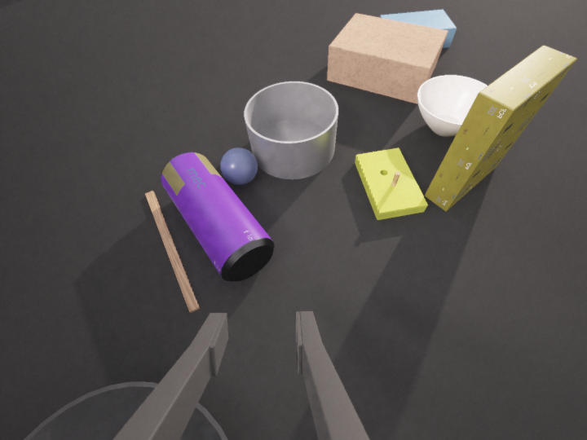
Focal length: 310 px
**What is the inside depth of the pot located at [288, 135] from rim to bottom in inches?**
2.0 inches.

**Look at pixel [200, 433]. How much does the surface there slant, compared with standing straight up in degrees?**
47°.

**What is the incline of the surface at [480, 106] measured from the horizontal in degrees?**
90°.

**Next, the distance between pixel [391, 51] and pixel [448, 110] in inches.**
4.0 inches.

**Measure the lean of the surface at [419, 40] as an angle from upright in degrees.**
90°.

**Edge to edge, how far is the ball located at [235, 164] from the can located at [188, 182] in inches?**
0.2 inches.

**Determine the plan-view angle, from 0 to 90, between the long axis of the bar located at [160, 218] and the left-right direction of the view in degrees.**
61°.

